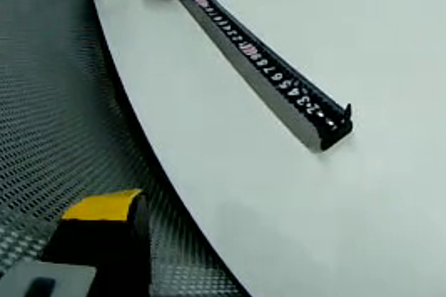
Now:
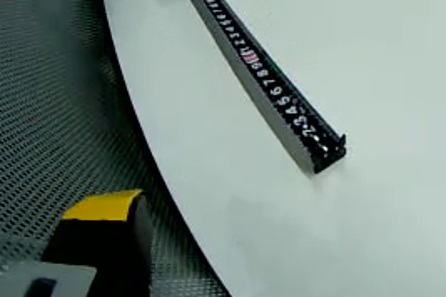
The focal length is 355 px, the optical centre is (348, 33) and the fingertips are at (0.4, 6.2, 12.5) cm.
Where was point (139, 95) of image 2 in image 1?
[137, 98]
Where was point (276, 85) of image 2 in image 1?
[276, 72]
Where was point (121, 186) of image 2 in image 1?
[120, 182]
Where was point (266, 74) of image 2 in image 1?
[266, 63]
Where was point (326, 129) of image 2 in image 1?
[331, 104]
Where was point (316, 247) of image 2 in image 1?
[328, 222]
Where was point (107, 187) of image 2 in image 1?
[107, 184]
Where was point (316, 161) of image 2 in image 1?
[323, 136]
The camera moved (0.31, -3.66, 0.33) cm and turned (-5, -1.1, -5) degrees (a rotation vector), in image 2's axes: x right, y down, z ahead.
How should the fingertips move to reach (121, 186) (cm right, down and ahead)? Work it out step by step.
Match in image 1: (120, 182)
Lens distortion: too large to triangulate
Estimated depth ≈ 18.3 cm
Right of the camera ≈ -15.0 cm
Down from the camera ≈ 10.1 cm
From the fingertips = (right, down, depth) - fingertips = (-15.0, 10.1, 18.3) - (0.4, 6.2, 12.5) = (-15.4, 3.9, 5.8) cm
Would closing now pinch that exact spot? no
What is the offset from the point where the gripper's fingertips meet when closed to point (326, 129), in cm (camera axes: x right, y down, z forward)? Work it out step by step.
Match in image 1: (331, 104)
Lens distortion: small
Without the rotation = (331, 104) rotated by (5, 1.1, 5) degrees = (333, 71)
Shift in y = 71 - 129 = -58 px
Pixels from centre = 71 - 33 = 38 px
Depth = (focal length * move down - pixels from centre * move ahead) / shift = (355 * (-3.66) - 38 * 0.33) / (-58) = (-1299.3 - 12.54) / (-58) = -1311.84 / (-58) = 22.6 cm
Right of the camera ≈ -1.5 cm
Down from the camera ≈ 6.3 cm
From the fingertips = (right, down, depth) - fingertips = (-1.5, 6.3, 22.6) - (0.4, 6.2, 12.5) = (-1.9, 0.1, 10.1) cm
Would closing now pinch that exact spot? no
